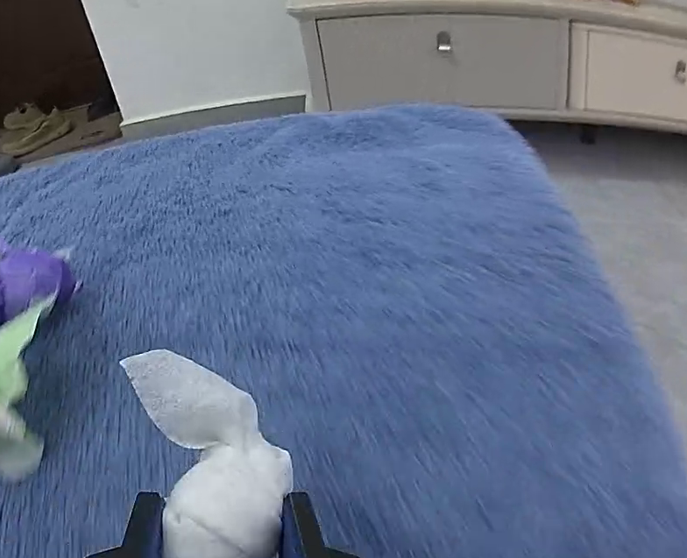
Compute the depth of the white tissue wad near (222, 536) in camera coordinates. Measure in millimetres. ~99mm
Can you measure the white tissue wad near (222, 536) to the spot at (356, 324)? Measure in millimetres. ~117mm
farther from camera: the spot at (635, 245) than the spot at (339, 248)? yes
